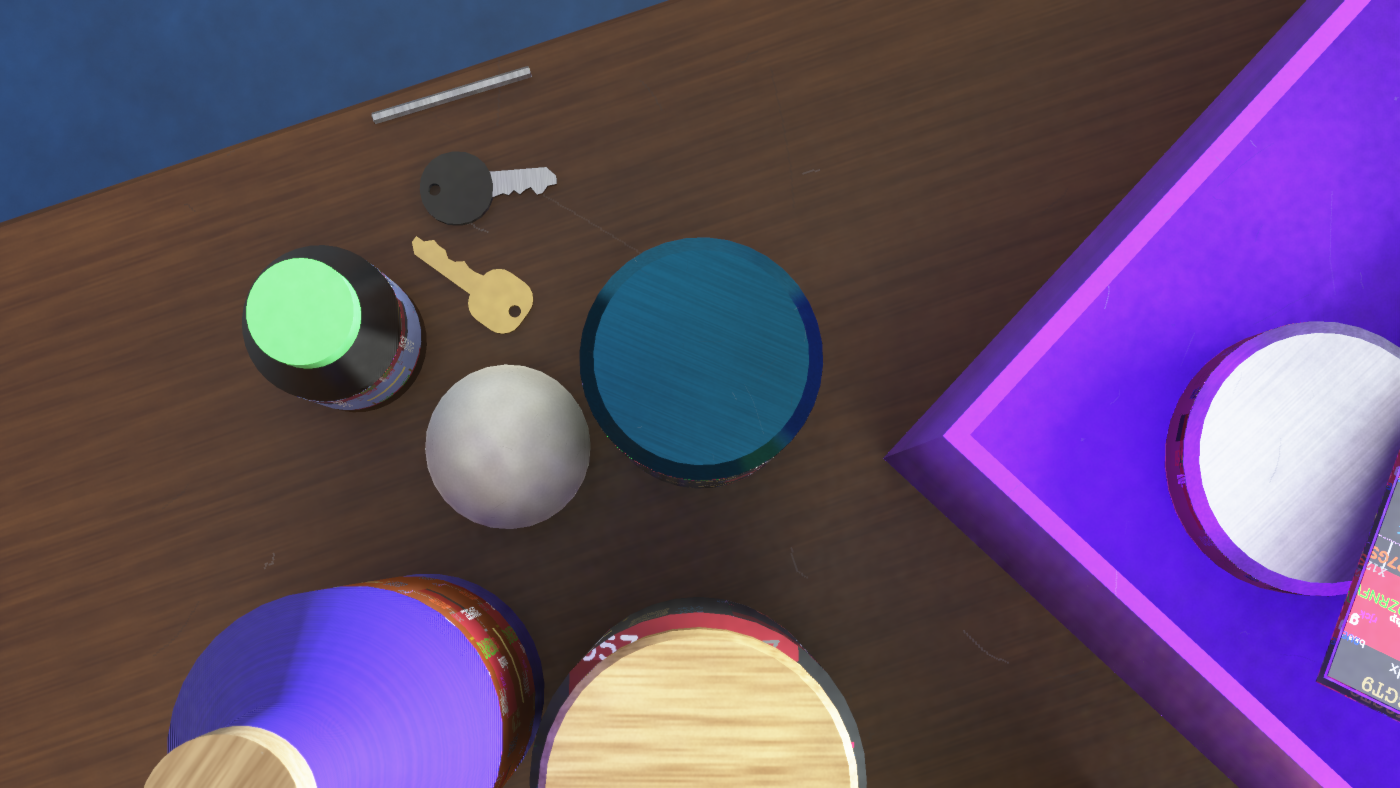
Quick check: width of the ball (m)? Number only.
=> 0.050
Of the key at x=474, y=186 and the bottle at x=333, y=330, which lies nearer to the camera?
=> bottle
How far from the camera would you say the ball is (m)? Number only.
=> 0.646
